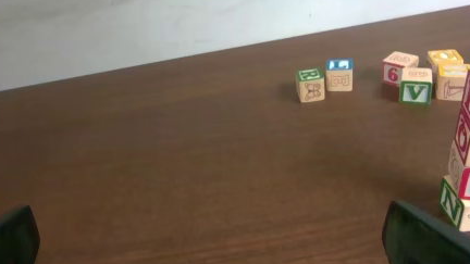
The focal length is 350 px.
So is the blue-faced cube at pixel x=338, y=65 left of the fingers, or right of them? right
Quick one: is the neighbour cube at pixel x=399, y=60 leftward of the tool tip? Return a boolean. False
